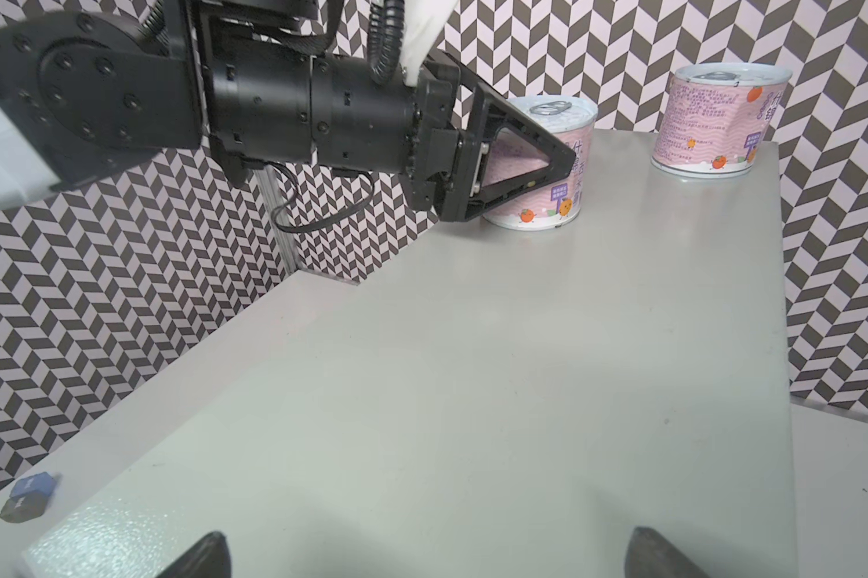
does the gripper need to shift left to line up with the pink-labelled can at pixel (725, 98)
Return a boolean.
False

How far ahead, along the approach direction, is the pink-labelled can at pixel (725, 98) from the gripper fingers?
Approximately 9.1 inches.

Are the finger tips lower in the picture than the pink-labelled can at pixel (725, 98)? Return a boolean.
True.

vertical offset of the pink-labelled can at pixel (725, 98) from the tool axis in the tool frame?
Up by 4.1 inches.

